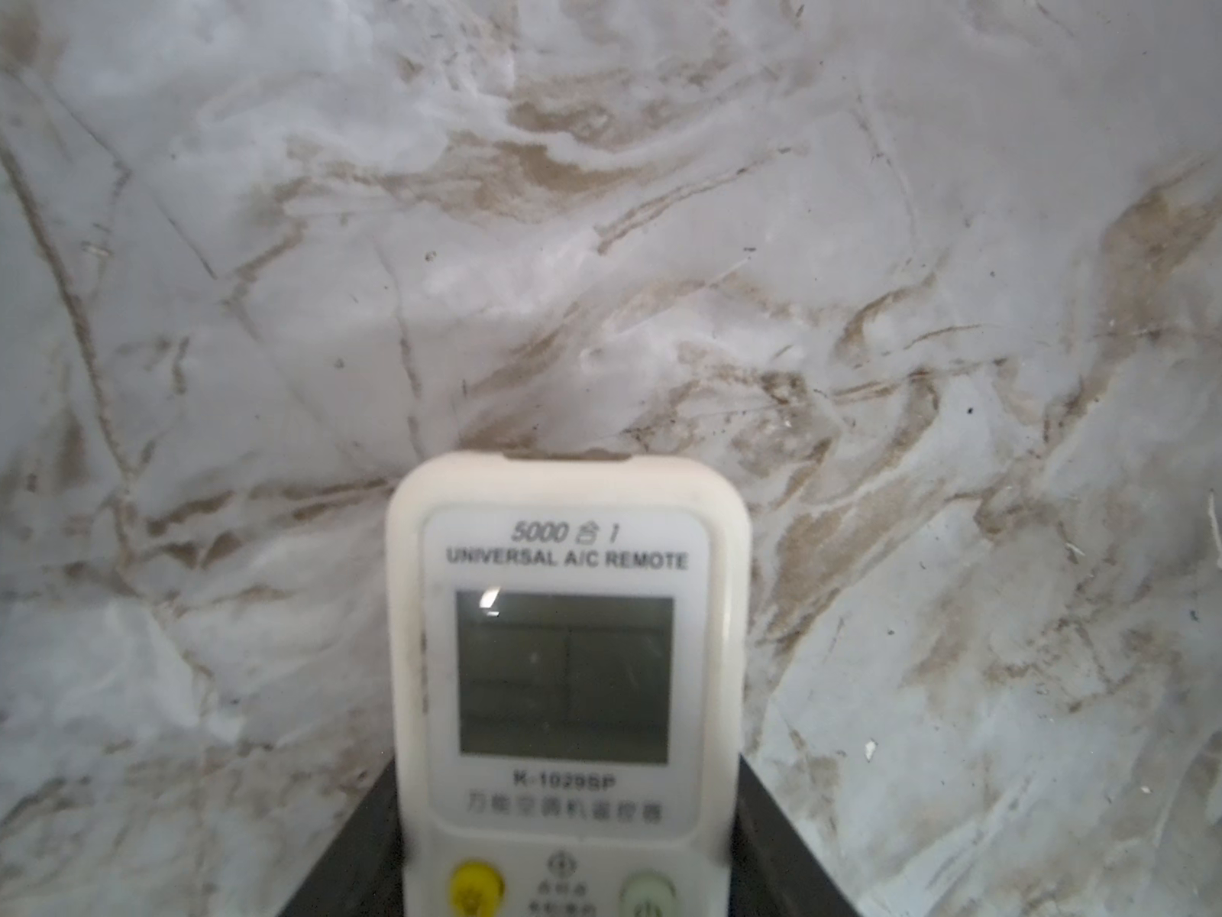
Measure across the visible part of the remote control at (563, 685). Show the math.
Real size ≈ 4.7 cm
Opposite edges: (392, 685), (741, 685)
Size in the image = 741 - 392 = 349 px
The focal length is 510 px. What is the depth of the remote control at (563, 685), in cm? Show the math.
Distance from the camera = focal length * real size / size in the image = 510 * 4.7 / 349 = 6.9 cm
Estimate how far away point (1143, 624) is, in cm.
13.0
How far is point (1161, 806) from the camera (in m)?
0.128
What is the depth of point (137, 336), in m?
0.103
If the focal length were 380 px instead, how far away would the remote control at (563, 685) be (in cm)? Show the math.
Distance from the camera = focal length * real size / size in the image = 380 * 4.7 / 349 = 5.1 cm
